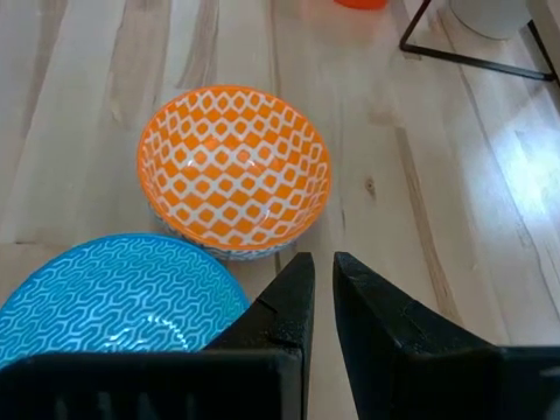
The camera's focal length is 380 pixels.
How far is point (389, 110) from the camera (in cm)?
36.3
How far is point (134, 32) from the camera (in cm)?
33.2
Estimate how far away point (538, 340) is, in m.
0.289
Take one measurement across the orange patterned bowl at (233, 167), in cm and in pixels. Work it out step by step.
Actual size ~ 11.5 cm
Edges: (154, 115), (314, 222)
Size in pixels = sqrt((314 - 154)**2 + (222 - 115)**2) = 192 px
